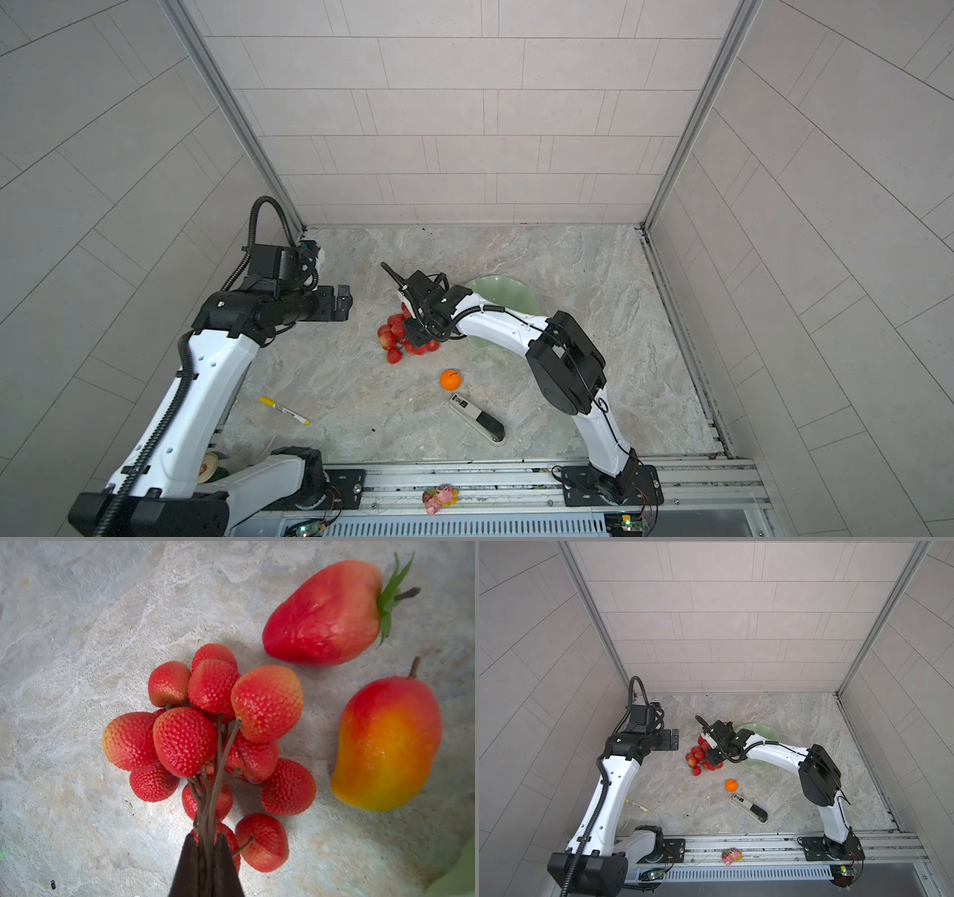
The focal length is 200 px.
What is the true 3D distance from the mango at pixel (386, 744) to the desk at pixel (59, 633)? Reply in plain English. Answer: The desk at pixel (59, 633) lies at a distance from the mango at pixel (386, 744) of about 31.5 cm.
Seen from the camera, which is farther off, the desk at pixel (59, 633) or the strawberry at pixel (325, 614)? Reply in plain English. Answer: Ranking the desk at pixel (59, 633) and the strawberry at pixel (325, 614) by depth, the farther comes out as the desk.
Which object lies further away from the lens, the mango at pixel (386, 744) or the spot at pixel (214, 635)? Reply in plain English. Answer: Comparing the spot at pixel (214, 635) and the mango at pixel (386, 744), the more distant object is the spot at pixel (214, 635).
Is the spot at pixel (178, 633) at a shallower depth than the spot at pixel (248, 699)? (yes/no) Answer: no
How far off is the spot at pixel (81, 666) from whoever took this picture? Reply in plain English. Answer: Relative to the camera, the spot at pixel (81, 666) sits at a depth of 20.0 cm.
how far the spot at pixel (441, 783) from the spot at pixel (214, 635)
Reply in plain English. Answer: The Euclidean distance from the spot at pixel (441, 783) to the spot at pixel (214, 635) measures 20.2 cm.
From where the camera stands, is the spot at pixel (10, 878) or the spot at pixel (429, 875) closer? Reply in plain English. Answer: Of the spot at pixel (10, 878) and the spot at pixel (429, 875), the shallower in depth is the spot at pixel (429, 875).
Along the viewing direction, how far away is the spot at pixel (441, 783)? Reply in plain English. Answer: From the lens, the spot at pixel (441, 783) is about 15.6 cm away.
